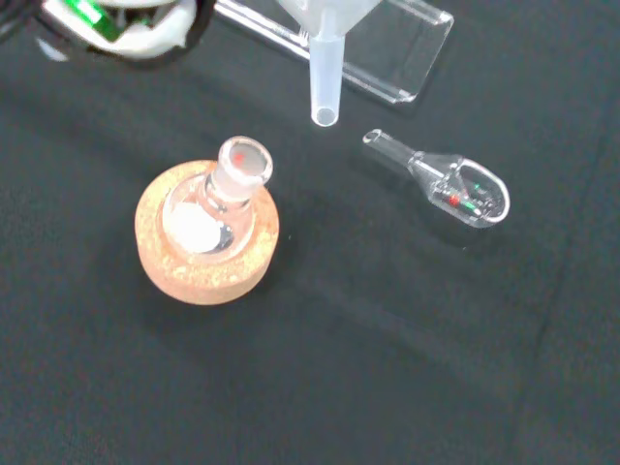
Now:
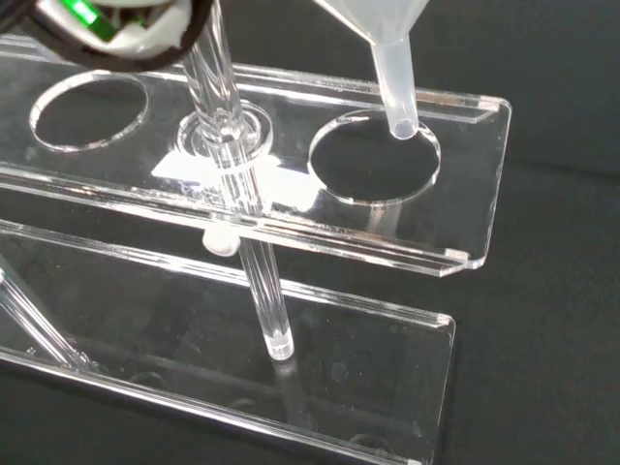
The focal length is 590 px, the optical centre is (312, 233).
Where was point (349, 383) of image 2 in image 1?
[364, 39]
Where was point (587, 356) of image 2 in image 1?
[536, 72]
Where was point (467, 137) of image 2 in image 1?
out of view
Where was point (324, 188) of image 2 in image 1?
out of view
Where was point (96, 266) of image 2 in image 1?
out of view
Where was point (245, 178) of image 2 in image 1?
out of view
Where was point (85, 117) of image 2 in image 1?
out of view
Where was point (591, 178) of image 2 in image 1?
out of view
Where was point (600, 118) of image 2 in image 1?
out of view
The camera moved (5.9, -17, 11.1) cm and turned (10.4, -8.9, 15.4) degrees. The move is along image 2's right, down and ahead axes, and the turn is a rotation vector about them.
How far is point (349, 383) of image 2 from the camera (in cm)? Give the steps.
Match in image 1: (364, 39)
Lens distortion: small
Without the rotation = (364, 39) rotated by (-10.4, 8.9, -15.4) degrees = (414, 130)
Shift in y = 130 - 383 = -253 px
Pixels from centre = 130 - 233 = -103 px
Depth = (focal length * move down - pixels from centre * move ahead) / shift = (590 * (-17) - (-103) * 11.1) / (-253) = (-10030 - (-1143.3)) / (-253) = -8886.7 / (-253) = 35.1 cm
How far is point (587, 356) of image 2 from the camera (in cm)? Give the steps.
Match in image 1: (536, 72)
Lens distortion: small
Without the rotation = (536, 72) rotated by (-10.4, 8.9, -15.4) degrees = (596, 108)
Shift in y = 108 - 356 = -248 px
Pixels from centre = 108 - 233 = -125 px
Depth = (focal length * move down - pixels from centre * move ahead) / shift = (590 * (-17) - (-125) * 11.1) / (-248) = (-10030 - (-1387.5)) / (-248) = -8642.5 / (-248) = 34.8 cm
